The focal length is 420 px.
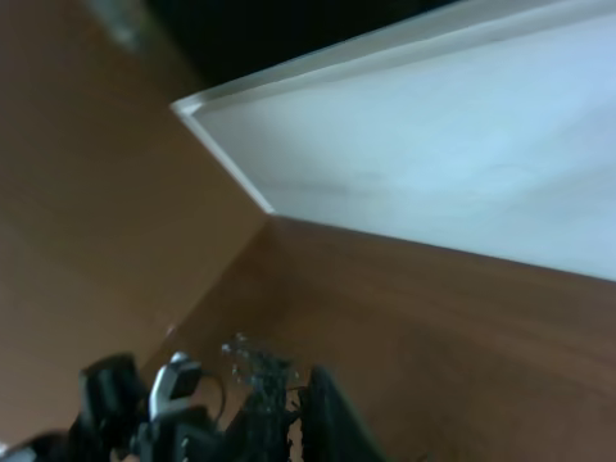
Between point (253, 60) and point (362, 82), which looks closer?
point (362, 82)

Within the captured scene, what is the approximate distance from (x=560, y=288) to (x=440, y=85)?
0.334 meters

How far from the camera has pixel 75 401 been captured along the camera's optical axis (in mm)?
939

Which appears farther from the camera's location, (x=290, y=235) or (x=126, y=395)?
(x=290, y=235)

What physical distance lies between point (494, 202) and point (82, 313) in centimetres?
87.7

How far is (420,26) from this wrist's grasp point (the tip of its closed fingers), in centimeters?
43.4

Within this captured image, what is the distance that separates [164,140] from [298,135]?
0.399m

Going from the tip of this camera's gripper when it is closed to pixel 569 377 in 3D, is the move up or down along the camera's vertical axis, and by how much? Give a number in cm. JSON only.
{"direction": "down", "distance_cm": 14.1}

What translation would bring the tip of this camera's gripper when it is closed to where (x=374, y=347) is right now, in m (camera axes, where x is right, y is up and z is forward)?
(0.110, -0.156, 0.592)

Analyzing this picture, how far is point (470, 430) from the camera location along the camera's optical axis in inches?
20.49

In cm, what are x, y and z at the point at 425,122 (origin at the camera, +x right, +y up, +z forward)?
(14.8, 13.7, 52.9)

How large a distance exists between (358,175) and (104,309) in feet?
2.200

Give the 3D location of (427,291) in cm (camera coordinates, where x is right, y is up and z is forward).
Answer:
(20.1, -10.2, 70.2)

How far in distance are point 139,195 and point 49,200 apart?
0.600ft

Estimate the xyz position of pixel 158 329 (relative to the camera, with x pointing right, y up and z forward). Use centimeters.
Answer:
(-37.7, -24.7, 104.2)

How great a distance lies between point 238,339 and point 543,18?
767mm

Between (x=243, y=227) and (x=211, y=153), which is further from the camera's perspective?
(x=243, y=227)

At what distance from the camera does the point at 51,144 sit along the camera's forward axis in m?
0.842

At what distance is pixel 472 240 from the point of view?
0.671 m

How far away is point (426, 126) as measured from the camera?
20.91 inches

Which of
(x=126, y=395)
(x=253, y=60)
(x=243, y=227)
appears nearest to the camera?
(x=126, y=395)

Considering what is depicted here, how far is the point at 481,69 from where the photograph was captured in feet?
1.381

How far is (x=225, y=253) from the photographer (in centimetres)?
111.8

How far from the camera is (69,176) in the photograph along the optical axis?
87.0cm

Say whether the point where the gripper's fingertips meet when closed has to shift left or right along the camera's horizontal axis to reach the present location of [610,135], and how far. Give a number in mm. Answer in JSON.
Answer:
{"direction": "right", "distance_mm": 287}

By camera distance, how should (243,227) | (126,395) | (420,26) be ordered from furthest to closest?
(243,227) > (126,395) > (420,26)

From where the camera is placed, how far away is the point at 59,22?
0.813 meters
